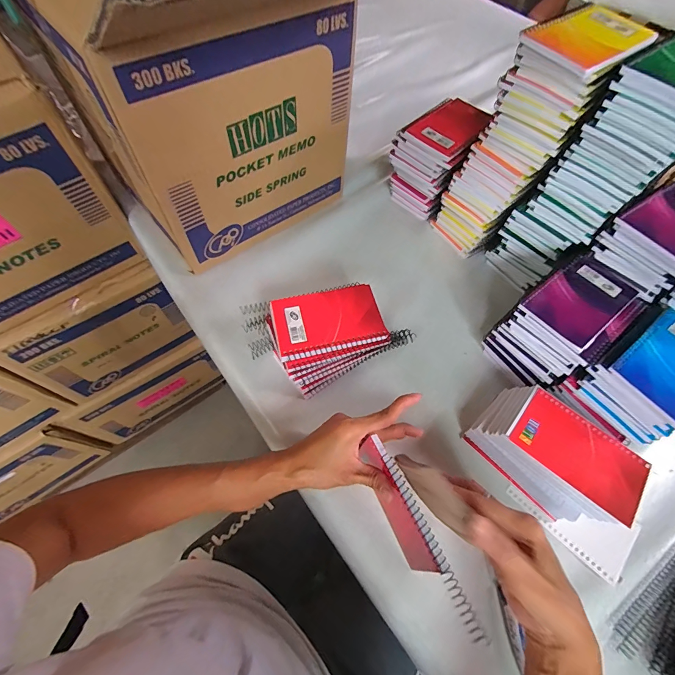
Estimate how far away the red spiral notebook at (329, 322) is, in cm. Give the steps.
Endpoints: (272, 333), (378, 307)
Physical size ≈ 13.5 cm
Size in the image = √((378 - 272)² + (333 - 307)²) = 109 px
Focal length ≈ 340 px
Depth = focal length · physical size / size in the image = 340 · 13.5 / 109 = 42.1 cm
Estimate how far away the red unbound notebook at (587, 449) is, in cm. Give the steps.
Endpoints: (522, 411), (641, 497)
Physical size ≈ 15.8 cm
Size in the image = √((641 - 522)² + (497 - 411)²) = 147 px
Depth = focal length · physical size / size in the image = 340 · 15.8 / 147 = 36.5 cm
